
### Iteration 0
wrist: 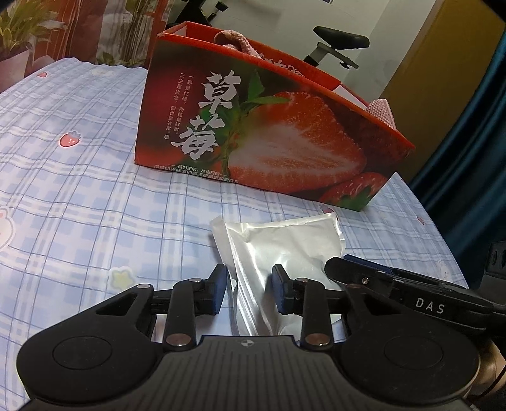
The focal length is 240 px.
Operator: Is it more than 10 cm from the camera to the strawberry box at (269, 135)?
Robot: Yep.
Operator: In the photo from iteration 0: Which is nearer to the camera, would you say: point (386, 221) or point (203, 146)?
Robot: Point (203, 146).
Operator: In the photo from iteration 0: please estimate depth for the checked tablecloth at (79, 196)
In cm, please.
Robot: 16.0 cm.

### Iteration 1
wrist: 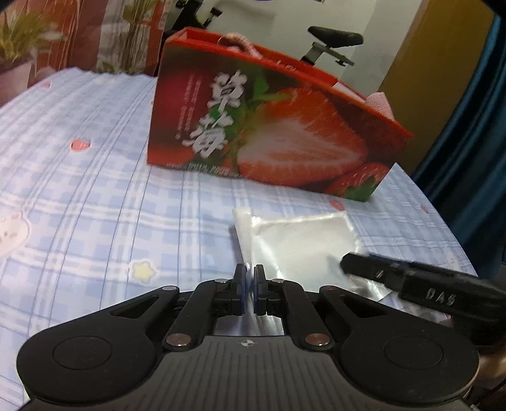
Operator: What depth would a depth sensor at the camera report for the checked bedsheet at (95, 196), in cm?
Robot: 17.2 cm.
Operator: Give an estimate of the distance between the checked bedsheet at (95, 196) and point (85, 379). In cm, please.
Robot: 17.3 cm.
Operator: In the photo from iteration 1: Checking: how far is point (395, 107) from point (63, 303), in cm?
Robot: 91.8 cm.
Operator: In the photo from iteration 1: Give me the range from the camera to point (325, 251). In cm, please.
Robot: 19.9 cm.
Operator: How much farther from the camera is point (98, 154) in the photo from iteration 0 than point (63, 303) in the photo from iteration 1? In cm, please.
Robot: 9.2 cm.
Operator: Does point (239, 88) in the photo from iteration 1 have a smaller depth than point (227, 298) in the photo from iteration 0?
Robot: Nope.
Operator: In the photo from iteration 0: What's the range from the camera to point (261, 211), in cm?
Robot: 23.4 cm.
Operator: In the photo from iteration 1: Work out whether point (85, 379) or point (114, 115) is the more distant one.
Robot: Point (114, 115).
